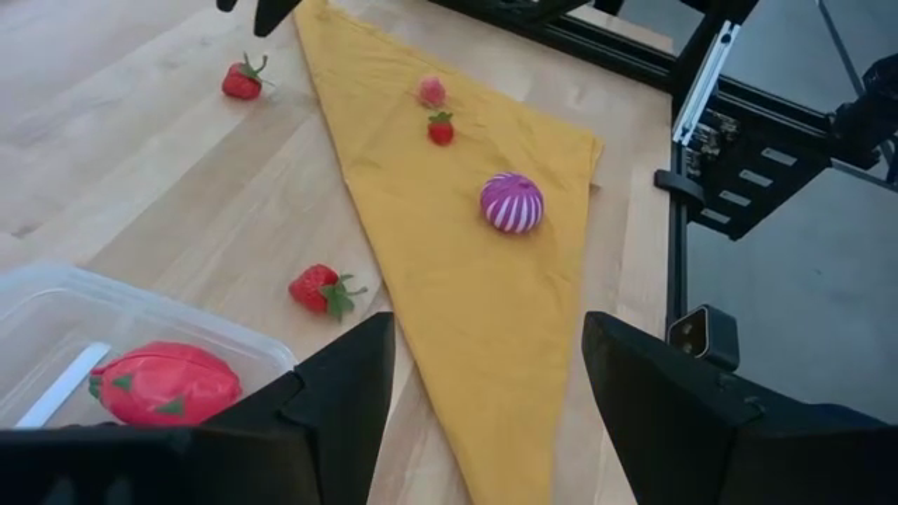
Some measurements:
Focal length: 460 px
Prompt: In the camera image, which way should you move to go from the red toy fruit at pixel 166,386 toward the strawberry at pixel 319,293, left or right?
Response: Right.

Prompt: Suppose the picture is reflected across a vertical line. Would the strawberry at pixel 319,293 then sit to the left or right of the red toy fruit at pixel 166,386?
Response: Left.

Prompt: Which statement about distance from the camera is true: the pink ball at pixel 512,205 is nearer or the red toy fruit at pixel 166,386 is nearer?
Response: The red toy fruit is nearer.

